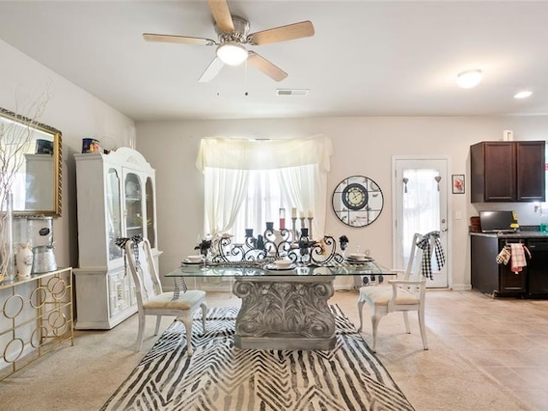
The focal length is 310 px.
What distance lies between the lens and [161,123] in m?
4.81

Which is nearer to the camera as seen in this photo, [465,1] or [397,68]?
[465,1]

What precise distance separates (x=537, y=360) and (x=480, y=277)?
2175 mm

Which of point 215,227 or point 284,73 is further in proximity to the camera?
point 215,227

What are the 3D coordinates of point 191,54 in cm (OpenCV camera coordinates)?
(-73, -133, 276)

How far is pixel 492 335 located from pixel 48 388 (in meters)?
3.74

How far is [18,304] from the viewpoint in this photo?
8.42 ft

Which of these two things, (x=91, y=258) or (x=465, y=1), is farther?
(x=91, y=258)

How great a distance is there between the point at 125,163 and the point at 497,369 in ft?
13.3

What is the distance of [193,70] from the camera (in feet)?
10.1

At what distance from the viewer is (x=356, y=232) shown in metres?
4.74

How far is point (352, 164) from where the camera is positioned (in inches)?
187

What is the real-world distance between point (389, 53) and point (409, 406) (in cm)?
274

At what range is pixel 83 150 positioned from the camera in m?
3.33

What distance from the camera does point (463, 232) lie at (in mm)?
4760

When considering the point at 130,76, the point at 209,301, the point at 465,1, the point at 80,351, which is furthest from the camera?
the point at 209,301

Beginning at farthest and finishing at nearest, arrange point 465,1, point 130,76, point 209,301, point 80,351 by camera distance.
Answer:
1. point 209,301
2. point 130,76
3. point 80,351
4. point 465,1

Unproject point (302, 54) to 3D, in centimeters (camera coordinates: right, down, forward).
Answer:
(26, -135, 281)

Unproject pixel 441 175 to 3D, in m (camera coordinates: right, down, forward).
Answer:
(2.52, -0.46, 4.74)

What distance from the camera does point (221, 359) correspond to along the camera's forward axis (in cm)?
252

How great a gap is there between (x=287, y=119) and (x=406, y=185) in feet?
6.75

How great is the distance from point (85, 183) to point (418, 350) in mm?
3546

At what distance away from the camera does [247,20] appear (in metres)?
2.28
